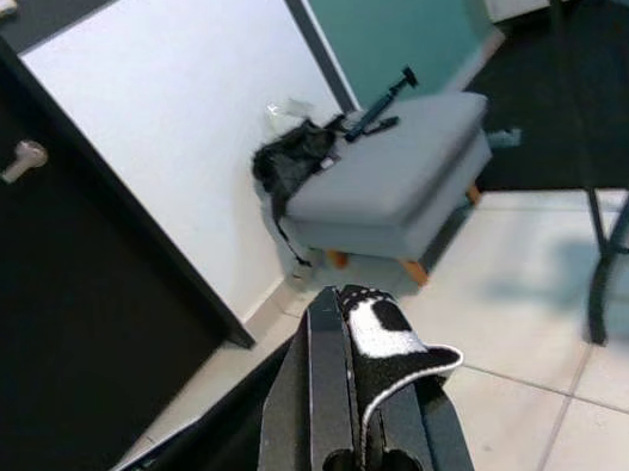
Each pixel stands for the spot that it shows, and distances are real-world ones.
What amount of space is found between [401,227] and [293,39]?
0.693 meters

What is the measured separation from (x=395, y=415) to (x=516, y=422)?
970mm

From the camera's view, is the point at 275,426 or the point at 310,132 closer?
the point at 275,426

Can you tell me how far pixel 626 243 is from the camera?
101.1cm

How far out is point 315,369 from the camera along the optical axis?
77mm

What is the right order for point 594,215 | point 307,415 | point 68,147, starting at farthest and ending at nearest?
point 68,147 > point 594,215 > point 307,415

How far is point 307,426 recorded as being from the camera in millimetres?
68

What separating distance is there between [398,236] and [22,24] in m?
0.920

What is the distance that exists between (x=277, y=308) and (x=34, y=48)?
889mm

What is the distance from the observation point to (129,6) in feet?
3.656

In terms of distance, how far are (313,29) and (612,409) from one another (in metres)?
1.232

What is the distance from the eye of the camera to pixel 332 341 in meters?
0.084

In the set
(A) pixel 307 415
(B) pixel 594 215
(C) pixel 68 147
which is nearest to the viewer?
(A) pixel 307 415

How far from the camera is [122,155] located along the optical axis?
1148mm

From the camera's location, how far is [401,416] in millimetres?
71

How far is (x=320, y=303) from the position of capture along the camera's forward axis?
9.9 centimetres

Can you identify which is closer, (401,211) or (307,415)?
(307,415)

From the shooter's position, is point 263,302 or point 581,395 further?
point 263,302

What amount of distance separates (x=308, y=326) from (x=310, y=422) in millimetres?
23

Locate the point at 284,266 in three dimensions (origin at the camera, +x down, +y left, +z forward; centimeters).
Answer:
(9.4, 9.1, 145.6)

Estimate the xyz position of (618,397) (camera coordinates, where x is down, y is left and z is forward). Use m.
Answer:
(0.287, -0.538, 0.860)

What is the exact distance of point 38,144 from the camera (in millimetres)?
1139

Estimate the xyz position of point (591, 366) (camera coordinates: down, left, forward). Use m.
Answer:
(0.248, -0.521, 0.916)
